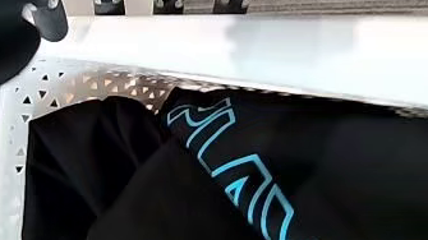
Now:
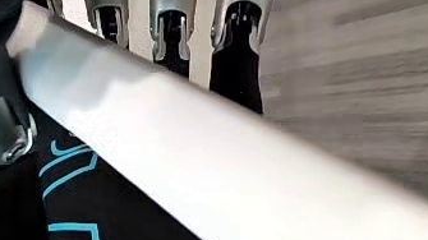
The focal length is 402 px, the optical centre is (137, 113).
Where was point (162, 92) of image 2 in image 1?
moved
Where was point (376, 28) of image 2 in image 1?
out of view
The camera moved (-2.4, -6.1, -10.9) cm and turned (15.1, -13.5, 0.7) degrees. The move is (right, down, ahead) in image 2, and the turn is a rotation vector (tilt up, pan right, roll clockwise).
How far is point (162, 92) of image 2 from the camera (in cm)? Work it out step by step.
In image 1: it moved, so can't triangulate
Estimated depth ≈ 8.4 cm
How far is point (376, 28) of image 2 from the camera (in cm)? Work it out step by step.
In image 1: out of view, so can't triangulate
Estimated depth ≈ 83.2 cm
